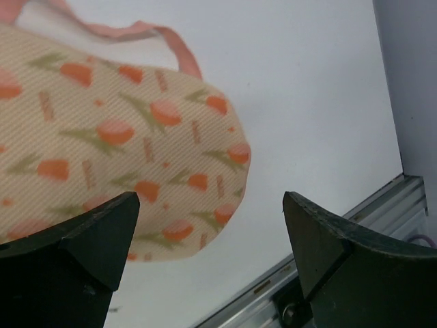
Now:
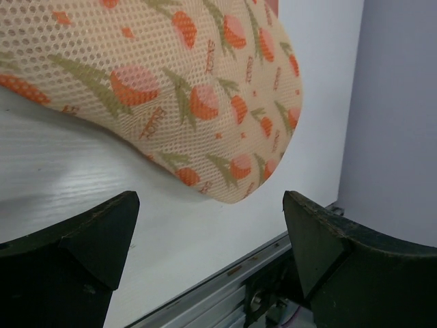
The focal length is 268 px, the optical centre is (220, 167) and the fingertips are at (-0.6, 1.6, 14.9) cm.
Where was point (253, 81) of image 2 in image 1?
[159, 156]
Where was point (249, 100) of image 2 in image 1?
[160, 174]
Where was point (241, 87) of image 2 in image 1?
[142, 171]
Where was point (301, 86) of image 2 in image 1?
[237, 120]
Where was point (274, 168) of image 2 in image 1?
[233, 208]
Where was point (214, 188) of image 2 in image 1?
[156, 256]
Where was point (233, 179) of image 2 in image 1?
[174, 242]
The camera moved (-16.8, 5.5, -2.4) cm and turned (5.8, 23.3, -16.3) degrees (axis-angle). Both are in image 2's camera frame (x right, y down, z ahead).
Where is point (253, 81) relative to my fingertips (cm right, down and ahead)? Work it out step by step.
In image 1: (159, 156)
Lens distortion: small
Without the rotation = (159, 156) rotated by (-5.8, -23.3, 16.3) degrees = (30, 146)
Disparity in x = 30 - 253 = -223 px
Pixels from centre = 30 - 220 = -190 px
Depth = (focal length × move right - pixels from centre × move ahead) / disparity = (268 × (-16.8) - (-190) × (-2.4)) / (-223) = (-4502.4 - 456) / (-223) = -4958.4 / (-223) = 22.2 cm
Right of the camera = (x - centre x) × depth / focal length = (253 - 220) × 22.2 / 268 = 2.7 cm
Down from the camera = (y - centre y) × depth / focal length = (81 - 167) × 22.2 / 268 = -7.1 cm
From the fingertips = (right, down, depth) - fingertips = (2.7, -7.1, 22.2) - (-0.6, 1.6, 14.9) = (3.3, -8.7, 7.3) cm
Would closing now pinch that exact spot? no
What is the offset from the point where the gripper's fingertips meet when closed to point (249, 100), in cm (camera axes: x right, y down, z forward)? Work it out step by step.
In image 1: (160, 174)
Lens distortion: small
Without the rotation = (160, 174) rotated by (-5.8, -23.3, 16.3) degrees = (23, 167)
Disparity in x = 23 - 249 = -226 px
Pixels from centre = 23 - 220 = -197 px
Depth = (focal length × move right - pixels from centre × move ahead) / disparity = (268 × (-16.8) - (-197) × (-2.4)) / (-226) = (-4502.4 - 472.8) / (-226) = -4975.2 / (-226) = 22.0 cm
Right of the camera = (x - centre x) × depth / focal length = (249 - 220) × 22.0 / 268 = 2.4 cm
Down from the camera = (y - centre y) × depth / focal length = (100 - 167) × 22.0 / 268 = -5.5 cm
From the fingertips = (right, down, depth) - fingertips = (2.4, -5.5, 22.0) - (-0.6, 1.6, 14.9) = (3.0, -7.1, 7.1) cm
Would closing now pinch that exact spot? no
